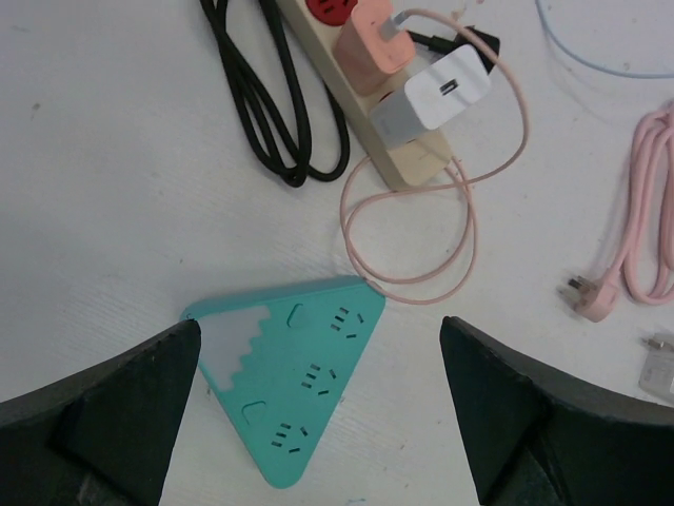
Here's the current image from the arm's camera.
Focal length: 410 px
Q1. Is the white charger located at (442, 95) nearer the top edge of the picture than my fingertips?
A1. yes

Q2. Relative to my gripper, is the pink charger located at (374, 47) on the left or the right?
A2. right

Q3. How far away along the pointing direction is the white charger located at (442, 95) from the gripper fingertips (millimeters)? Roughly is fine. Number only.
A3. 142

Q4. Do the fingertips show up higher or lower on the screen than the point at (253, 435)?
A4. higher

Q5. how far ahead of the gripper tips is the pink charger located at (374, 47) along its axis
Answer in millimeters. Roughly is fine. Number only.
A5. 163

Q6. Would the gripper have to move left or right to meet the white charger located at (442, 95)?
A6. right

